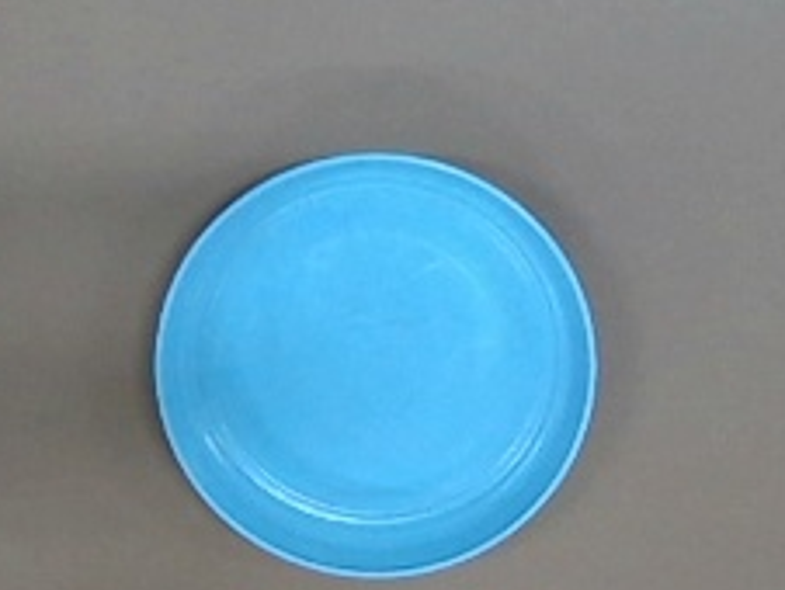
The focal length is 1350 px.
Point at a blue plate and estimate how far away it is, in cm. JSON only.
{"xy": [376, 341], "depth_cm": 62.2}
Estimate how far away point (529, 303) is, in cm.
61.3
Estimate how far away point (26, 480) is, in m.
0.64
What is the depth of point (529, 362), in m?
0.62
